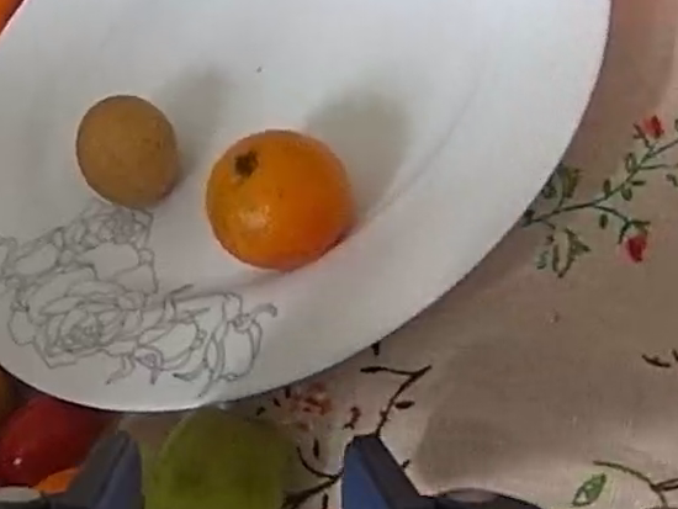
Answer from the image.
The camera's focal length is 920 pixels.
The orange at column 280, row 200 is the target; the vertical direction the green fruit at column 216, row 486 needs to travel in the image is up.
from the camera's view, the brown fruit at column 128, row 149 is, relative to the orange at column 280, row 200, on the left.
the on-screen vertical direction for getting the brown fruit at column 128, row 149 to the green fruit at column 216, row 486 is down
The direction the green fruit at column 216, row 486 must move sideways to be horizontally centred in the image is right.
